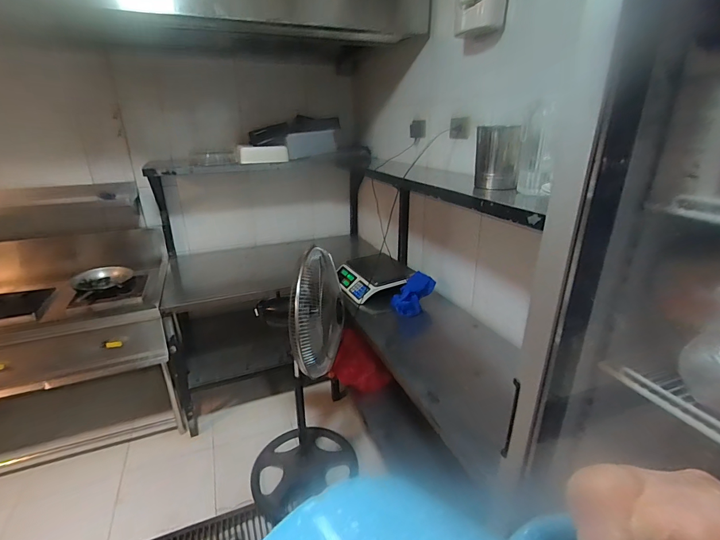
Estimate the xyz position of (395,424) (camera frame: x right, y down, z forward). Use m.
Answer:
(0.158, 0.693, 1.629)

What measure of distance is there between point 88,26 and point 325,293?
169.6cm

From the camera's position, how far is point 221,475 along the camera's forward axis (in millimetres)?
1663

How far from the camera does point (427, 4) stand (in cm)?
144.1

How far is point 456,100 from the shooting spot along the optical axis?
56.43 inches

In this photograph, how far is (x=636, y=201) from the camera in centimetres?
43.4

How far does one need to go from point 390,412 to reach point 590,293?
136.9 cm

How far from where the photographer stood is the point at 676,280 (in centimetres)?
43.8

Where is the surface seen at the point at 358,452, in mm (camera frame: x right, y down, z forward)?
(-7, 930, 1849)

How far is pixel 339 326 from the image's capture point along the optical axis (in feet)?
4.621

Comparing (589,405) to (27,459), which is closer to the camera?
(589,405)

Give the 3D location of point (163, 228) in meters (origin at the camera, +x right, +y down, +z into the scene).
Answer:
(-1.138, -0.238, 2.105)

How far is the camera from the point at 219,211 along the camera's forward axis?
2213 millimetres

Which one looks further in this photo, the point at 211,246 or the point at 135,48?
the point at 211,246

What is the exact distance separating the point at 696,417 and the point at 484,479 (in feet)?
2.011

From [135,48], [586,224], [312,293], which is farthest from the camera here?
[135,48]

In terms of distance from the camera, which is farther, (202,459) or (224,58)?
(224,58)

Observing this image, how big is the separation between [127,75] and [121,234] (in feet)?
3.008

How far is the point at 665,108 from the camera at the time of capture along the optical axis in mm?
399

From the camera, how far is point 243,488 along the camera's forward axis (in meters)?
1.613

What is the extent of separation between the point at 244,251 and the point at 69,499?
57.62 inches

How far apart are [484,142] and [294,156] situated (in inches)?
47.10

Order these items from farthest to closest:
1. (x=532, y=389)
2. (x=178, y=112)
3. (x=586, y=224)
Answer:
(x=178, y=112), (x=532, y=389), (x=586, y=224)
